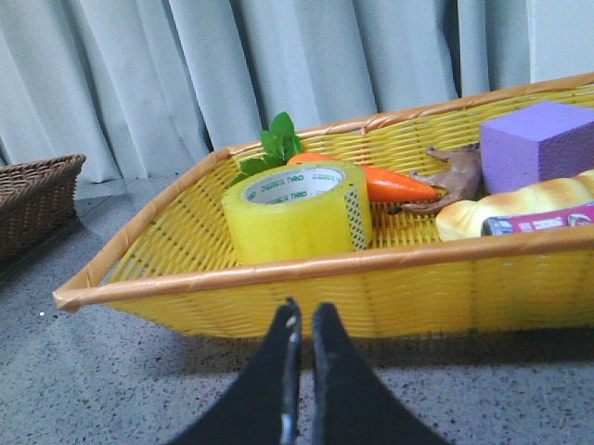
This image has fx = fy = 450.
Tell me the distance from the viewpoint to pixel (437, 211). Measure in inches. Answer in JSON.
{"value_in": 14.1}

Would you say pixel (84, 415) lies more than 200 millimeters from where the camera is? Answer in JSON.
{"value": true}

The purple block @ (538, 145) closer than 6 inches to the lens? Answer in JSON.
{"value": false}

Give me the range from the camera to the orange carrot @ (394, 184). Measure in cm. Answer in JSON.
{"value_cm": 36.8}

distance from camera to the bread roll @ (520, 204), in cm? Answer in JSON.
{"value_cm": 26.4}

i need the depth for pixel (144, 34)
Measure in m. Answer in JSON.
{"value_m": 0.589}

